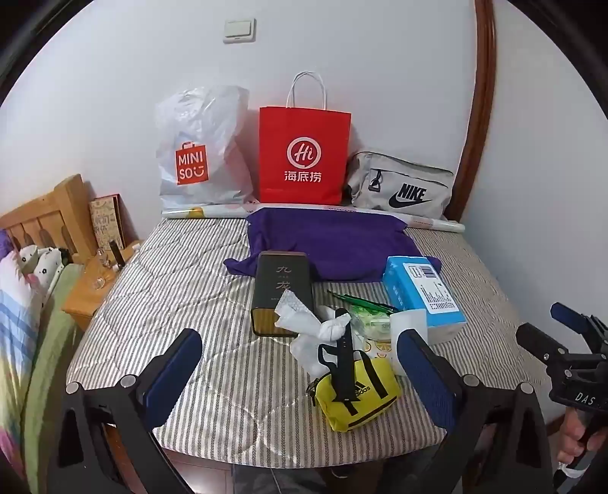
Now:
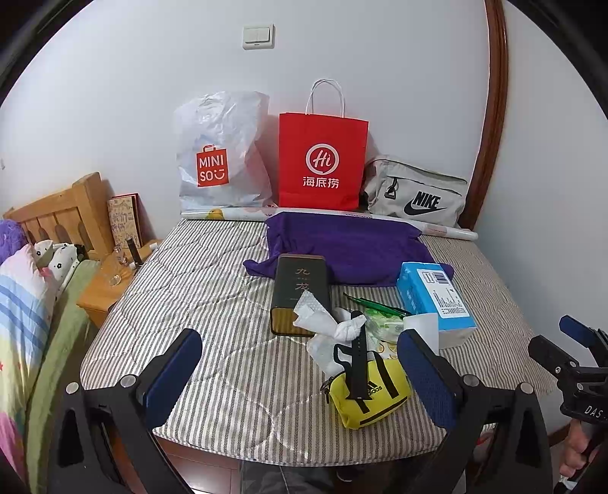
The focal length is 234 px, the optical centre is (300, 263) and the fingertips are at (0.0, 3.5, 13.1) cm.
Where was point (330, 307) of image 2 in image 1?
[313, 306]
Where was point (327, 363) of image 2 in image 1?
[312, 364]
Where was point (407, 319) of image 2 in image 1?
[394, 316]
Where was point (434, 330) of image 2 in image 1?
[422, 327]
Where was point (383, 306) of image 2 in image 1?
[369, 303]
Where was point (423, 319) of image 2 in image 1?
[411, 315]
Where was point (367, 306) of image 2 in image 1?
[352, 303]
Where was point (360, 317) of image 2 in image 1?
[345, 315]
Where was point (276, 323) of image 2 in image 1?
[258, 323]
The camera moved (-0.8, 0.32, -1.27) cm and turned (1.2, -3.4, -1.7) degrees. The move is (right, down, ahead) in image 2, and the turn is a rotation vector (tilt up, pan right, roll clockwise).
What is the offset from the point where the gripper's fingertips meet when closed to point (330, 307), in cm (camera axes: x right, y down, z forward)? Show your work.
In image 1: (313, 306)
Lens distortion: small
Corrected for the turn = (313, 306) rotated by (-1.2, 3.4, 1.7) degrees = (326, 312)
Parallax in y = 312 - 307 = 5 px, too small to triangulate
Depth by eye ≈ 30.4 cm
Right of the camera ≈ 3.9 cm
Down from the camera ≈ 5.9 cm
From the fingertips = (right, down, depth) - fingertips = (3.9, 5.9, 30.4) - (0.0, 3.5, 13.1) = (3.9, 2.4, 17.3) cm
Would the fingertips close on that exact spot? no
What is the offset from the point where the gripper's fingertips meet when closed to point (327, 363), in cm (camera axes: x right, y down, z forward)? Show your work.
In image 1: (312, 364)
Lens distortion: small
Corrected for the turn = (312, 364) rotated by (-1.2, 3.4, 1.7) degrees = (323, 371)
Parallax in y = 371 - 363 = 8 px, too small to triangulate
Depth by eye ≈ 27.1 cm
Right of the camera ≈ 3.4 cm
Down from the camera ≈ 12.5 cm
From the fingertips = (right, down, depth) - fingertips = (3.4, 12.5, 27.1) - (0.0, 3.5, 13.1) = (3.4, 9.0, 14.0) cm
Would the fingertips close on that exact spot? no
